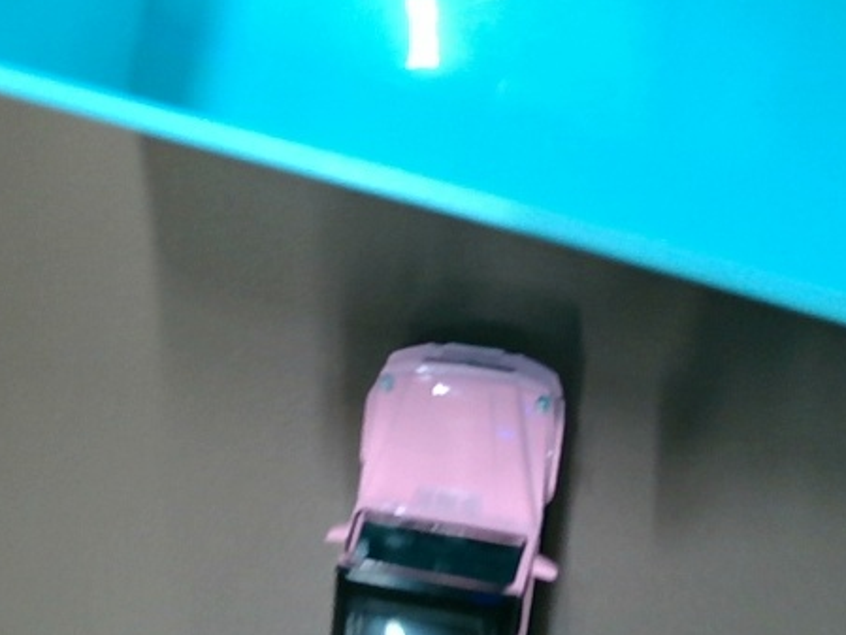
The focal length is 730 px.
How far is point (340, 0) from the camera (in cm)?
20.2
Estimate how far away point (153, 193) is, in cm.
22.0
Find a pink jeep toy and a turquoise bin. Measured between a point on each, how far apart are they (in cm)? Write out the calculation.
Pink jeep toy: at (441, 562), depth ≈ 17.2 cm
Turquoise bin: at (797, 129), depth ≈ 18.6 cm
Difference in the image plane ≈ 14.2 cm
Depth difference = 18.6 − 17.2 = 1.4 cm
Total distance = √(difference in the image plane² + depth difference²) = √(14.2² + 1.4²) = 14.3 cm
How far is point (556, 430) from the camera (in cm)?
18.3
